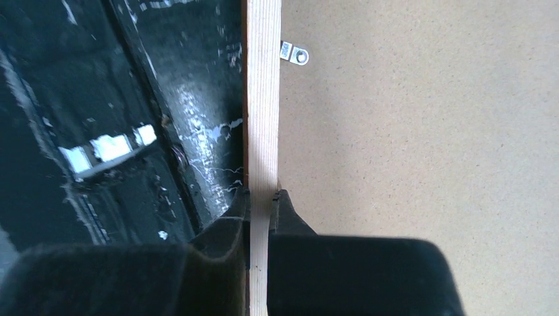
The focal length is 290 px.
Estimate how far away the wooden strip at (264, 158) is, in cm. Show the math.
Real size ~ 1.5 cm
Endpoints: (246, 158), (277, 158)
Apparent size = 277 - 246 = 31 px
Distance from the camera = focal length * real size / apparent size = 290 * 1.5 / 31 = 14.0 cm
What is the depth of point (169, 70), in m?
0.17
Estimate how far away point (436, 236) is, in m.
0.22
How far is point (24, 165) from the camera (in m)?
0.18
